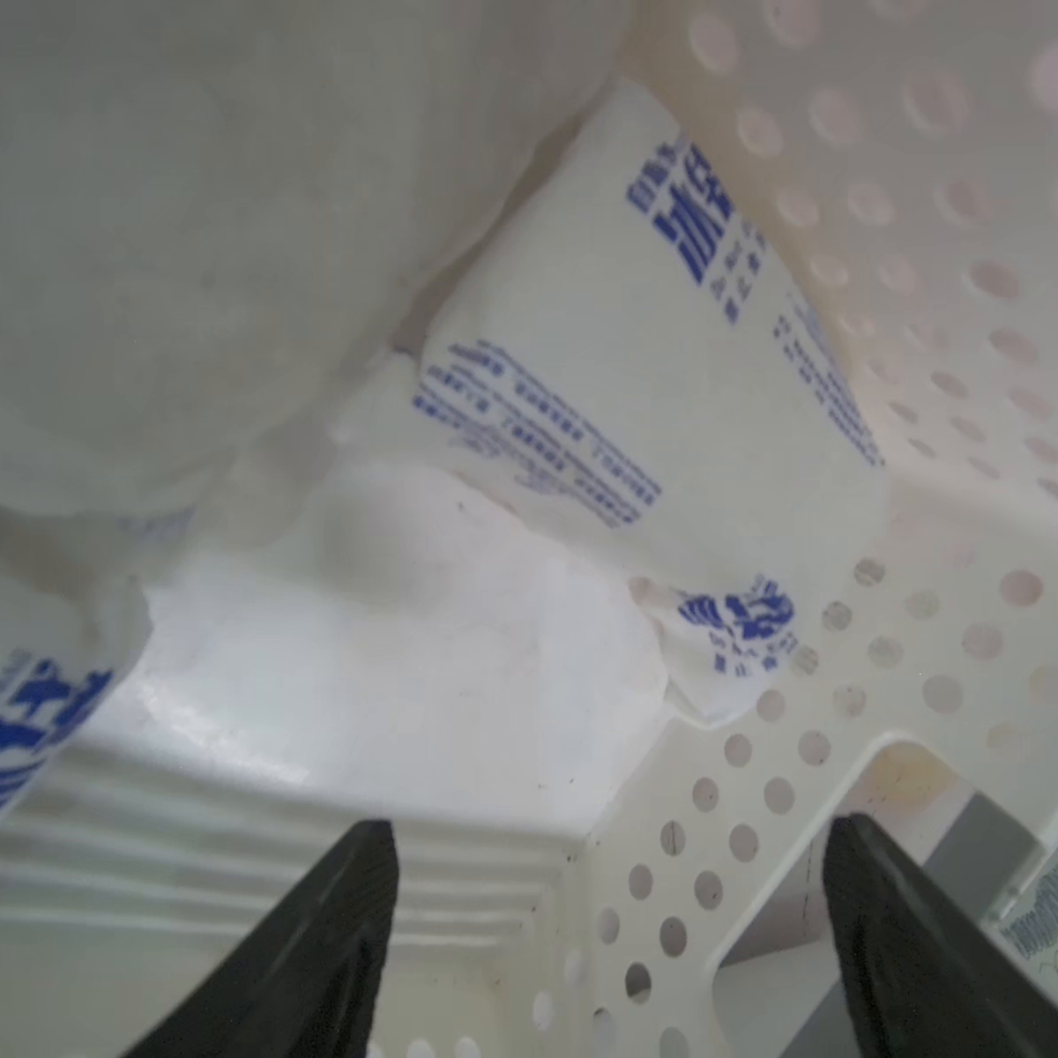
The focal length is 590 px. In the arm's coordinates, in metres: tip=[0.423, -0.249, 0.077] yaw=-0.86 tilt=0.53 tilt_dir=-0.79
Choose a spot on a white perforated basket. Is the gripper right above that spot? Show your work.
White perforated basket: pixel (1037, 185)
Where the gripper would land: (491, 654)
Offset right in the picture ≈ 0.057 m
Offset up in the picture ≈ 0.089 m
Picture right, in the arm's axes = (cos(yaw), sin(yaw)) = (cos(-0.86), sin(-0.86)) = (0.652, -0.758)
Picture up, in the arm's axes = (-sin(yaw), cos(yaw)) = (0.758, 0.652)
Move = offset right · picture right + offset up · picture up = 0.057 · (0.652, -0.758) + 0.089 · (0.758, 0.652) = (0.105, 0.015) m
Target = tip + move = (0.423, -0.249) + (0.105, 0.015) = (0.528, -0.234) m
Distance to move = √(0.105² + 0.015²) = 0.106 m
Lined up (within 0.02 m)? 0.106 ≥ 0.02, so no
